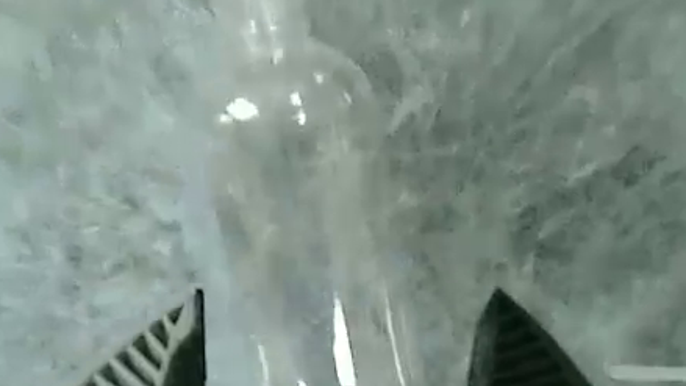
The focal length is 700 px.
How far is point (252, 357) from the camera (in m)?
0.17
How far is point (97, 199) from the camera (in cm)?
16.9
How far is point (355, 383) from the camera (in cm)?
17.0
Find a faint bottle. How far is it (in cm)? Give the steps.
Location: (294, 178)
Edge pixels: (229, 263), (388, 238)
Size in pixels = √((388 - 229)² + (263 - 238)²) = 161 px
Actual size ≈ 3.8 cm
Depth = focal length × actual size / size in pixels = 700 × 3.8 / 161 = 16.5 cm
